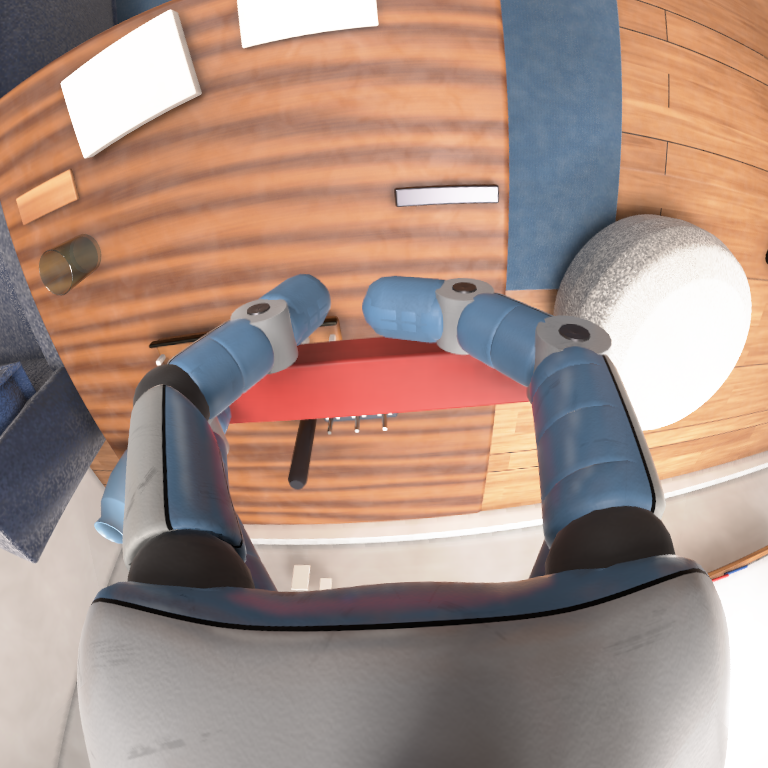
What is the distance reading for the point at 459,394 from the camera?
0.454ft

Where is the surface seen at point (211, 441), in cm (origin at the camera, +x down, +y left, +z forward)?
(1.1, 3.2, 6.8)

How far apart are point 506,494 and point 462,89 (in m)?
1.984

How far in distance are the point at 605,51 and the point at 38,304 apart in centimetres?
162.0

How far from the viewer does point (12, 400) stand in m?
0.518

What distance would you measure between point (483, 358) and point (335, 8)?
47.0 centimetres

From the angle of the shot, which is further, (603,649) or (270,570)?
(270,570)

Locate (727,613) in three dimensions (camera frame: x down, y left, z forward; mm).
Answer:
(1198, -1793, 1245)

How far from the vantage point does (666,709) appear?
0.020m

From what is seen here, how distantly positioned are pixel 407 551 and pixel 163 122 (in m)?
2.091

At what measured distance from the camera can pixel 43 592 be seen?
50.70 inches

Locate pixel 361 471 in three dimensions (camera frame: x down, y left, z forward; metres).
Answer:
(0.167, 0.043, 0.740)

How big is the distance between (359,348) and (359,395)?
0.016 m

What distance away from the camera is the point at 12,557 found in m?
1.156

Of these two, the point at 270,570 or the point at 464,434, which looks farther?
the point at 270,570

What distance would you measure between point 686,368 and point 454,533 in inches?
57.52

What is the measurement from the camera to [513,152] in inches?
40.36

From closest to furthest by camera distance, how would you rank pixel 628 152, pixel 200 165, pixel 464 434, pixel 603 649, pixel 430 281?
pixel 603 649, pixel 430 281, pixel 200 165, pixel 464 434, pixel 628 152

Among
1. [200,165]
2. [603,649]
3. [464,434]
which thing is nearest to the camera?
[603,649]

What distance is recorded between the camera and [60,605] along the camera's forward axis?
1.376 m

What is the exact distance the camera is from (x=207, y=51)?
321 mm

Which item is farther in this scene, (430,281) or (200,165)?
(200,165)

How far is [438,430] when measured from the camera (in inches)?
26.77
